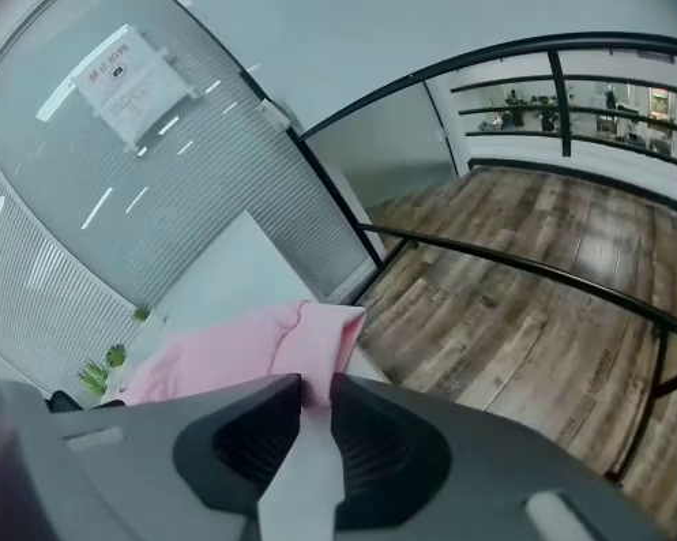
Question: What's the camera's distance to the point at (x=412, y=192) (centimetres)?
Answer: 159.3 cm

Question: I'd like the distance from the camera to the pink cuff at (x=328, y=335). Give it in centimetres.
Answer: 11.6 cm

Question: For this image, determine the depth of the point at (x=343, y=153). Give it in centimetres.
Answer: 100.8 cm

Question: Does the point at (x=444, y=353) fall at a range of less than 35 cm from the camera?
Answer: no

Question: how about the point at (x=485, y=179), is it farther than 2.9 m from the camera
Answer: no

